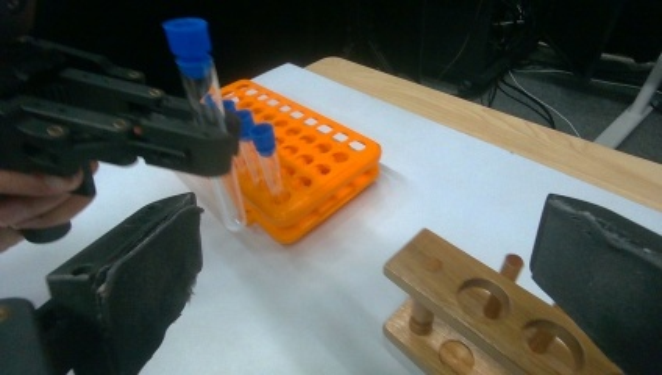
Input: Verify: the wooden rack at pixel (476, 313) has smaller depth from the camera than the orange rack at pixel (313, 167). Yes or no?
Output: yes
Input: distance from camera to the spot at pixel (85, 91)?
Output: The camera is 16.9 cm from the spot at pixel (85, 91).
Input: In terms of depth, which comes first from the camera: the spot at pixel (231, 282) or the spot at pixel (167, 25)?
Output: The closer one is the spot at pixel (167, 25).
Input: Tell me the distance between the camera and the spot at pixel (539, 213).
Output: It's roughly 29.2 cm from the lens.
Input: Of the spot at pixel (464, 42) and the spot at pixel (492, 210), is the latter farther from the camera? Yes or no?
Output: no
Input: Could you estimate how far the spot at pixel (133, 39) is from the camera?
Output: Close to 89.8 cm.
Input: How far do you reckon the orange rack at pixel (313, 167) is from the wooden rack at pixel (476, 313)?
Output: Approximately 18.2 cm.
